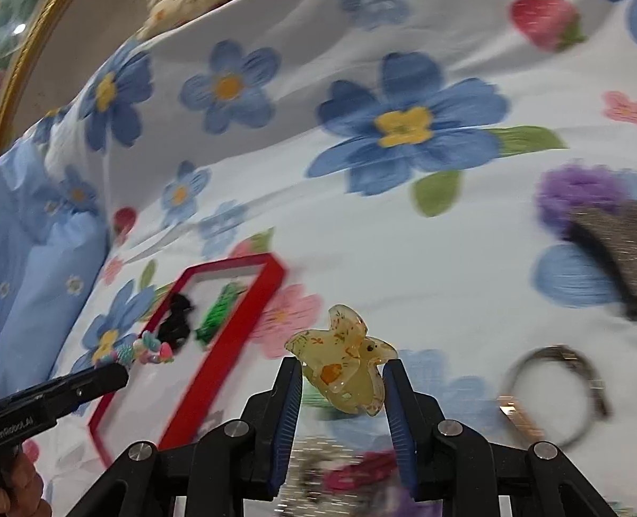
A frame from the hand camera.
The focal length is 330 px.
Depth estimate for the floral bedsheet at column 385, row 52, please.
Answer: 41 centimeters.
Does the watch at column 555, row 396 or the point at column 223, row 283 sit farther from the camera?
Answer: The point at column 223, row 283.
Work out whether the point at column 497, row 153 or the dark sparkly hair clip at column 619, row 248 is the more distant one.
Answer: The point at column 497, row 153.
